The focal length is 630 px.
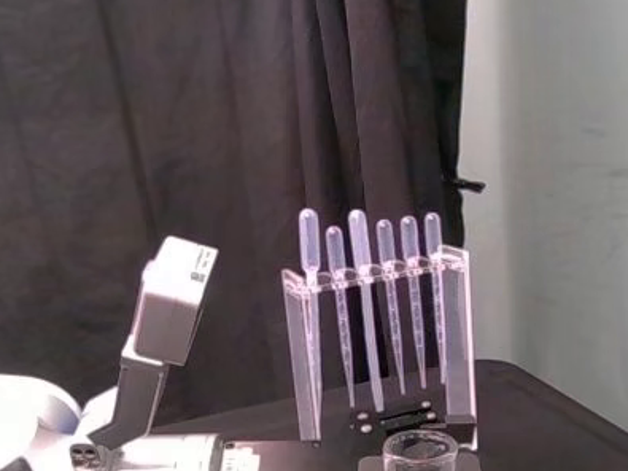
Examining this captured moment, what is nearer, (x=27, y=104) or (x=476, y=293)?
(x=27, y=104)

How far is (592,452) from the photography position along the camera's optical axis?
1.726 ft

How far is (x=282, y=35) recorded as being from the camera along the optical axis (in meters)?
1.081

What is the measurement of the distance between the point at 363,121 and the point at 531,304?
54.0 cm

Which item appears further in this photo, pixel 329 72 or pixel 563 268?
pixel 563 268

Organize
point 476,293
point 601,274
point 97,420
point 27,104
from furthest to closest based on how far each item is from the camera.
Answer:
point 476,293
point 27,104
point 601,274
point 97,420

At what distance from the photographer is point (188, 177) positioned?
1189 mm

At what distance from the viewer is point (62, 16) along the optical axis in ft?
3.699

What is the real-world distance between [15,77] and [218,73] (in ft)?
1.127

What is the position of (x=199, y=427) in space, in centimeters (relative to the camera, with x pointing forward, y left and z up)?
(68.3, 12.2, -20.7)

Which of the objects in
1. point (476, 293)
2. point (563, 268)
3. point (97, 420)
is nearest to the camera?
point (97, 420)

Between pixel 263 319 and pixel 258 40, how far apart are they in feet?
1.693

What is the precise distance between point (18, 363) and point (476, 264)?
947 millimetres

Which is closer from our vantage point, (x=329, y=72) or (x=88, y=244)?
(x=329, y=72)

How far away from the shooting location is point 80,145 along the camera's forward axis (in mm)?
1167

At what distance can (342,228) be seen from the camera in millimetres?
1039

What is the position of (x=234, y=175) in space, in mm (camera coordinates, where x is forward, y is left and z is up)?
(1194, 145, 111)

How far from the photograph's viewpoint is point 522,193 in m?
1.158

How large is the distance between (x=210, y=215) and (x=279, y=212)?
139 mm

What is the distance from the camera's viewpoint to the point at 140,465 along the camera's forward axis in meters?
0.331

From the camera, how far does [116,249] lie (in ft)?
3.946

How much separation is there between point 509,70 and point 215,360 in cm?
79.2

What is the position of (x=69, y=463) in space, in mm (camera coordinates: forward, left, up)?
(329, 124, -116)
